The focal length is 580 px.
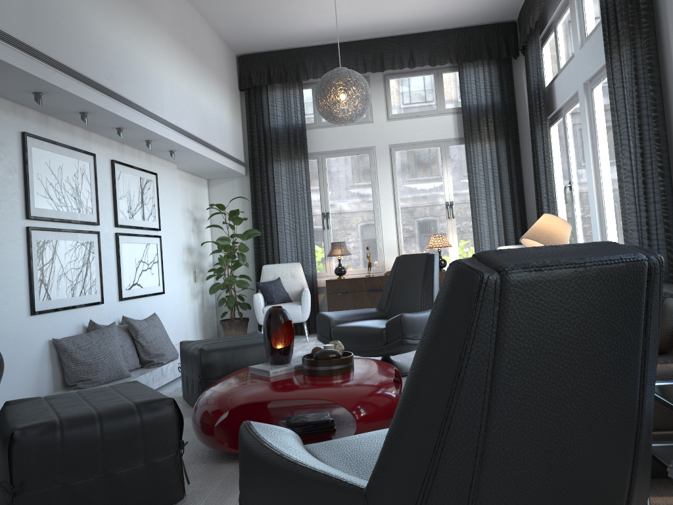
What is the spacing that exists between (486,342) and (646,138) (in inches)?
120

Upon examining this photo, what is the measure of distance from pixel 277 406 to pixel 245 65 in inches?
183

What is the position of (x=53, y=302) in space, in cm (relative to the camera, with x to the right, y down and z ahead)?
(-175, 45, 361)

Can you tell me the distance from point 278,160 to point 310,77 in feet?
3.30

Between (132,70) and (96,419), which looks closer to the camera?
(96,419)

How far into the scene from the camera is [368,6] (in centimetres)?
581

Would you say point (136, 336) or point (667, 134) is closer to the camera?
point (667, 134)

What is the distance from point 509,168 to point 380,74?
183 cm

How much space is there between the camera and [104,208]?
4.33 meters

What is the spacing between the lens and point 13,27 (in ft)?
9.40

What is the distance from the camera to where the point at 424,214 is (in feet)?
21.8

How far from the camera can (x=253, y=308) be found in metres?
6.82

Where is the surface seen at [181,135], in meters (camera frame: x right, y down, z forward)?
(-1.31, -0.79, 4.92)

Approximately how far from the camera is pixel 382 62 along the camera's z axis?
6590 millimetres

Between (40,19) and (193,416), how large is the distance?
2.22m

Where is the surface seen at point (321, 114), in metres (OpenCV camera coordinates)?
(-0.14, -1.03, 5.20)

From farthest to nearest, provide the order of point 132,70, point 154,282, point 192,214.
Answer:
point 192,214 > point 154,282 > point 132,70

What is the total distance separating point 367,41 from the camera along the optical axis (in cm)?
661

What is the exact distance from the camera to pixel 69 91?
10.8ft

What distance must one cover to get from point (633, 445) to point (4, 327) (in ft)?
10.5

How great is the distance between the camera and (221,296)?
6874 mm

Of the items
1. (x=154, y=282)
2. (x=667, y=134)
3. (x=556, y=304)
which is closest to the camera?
(x=556, y=304)

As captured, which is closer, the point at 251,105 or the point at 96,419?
the point at 96,419
